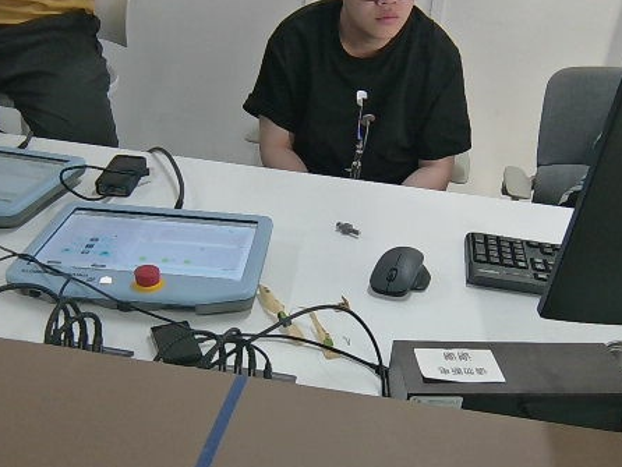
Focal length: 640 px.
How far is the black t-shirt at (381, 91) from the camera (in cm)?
150.5
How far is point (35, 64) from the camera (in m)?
1.432
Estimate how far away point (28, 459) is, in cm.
43.7
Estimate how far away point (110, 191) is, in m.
1.017
